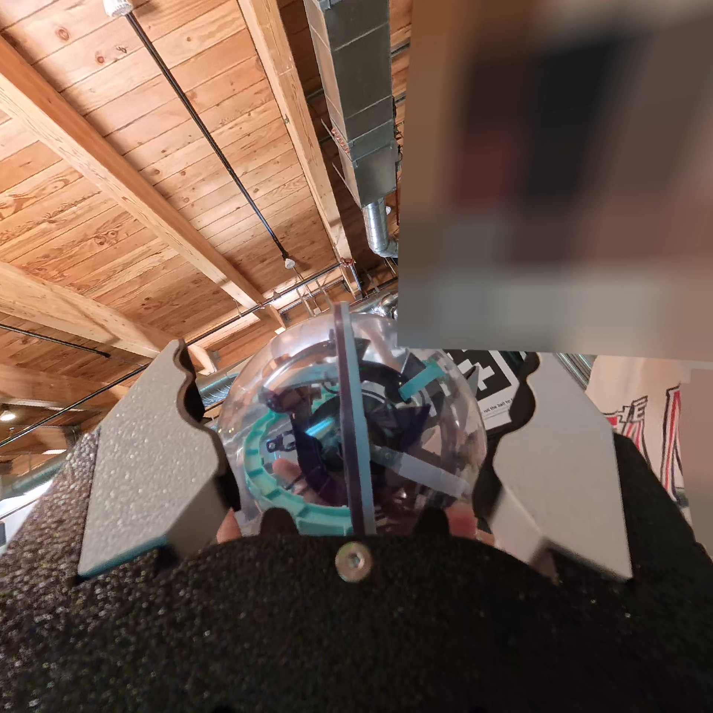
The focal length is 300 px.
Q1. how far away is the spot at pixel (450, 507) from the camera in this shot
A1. Around 4.6 in.

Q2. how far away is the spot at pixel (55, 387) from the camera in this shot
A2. Around 136.6 in.

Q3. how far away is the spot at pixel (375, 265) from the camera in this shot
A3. Around 181.8 in.

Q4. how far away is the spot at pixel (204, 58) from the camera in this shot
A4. Around 71.2 in.

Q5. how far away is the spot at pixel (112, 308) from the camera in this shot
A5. Around 121.3 in.

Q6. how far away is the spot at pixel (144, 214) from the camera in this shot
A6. Around 80.8 in.

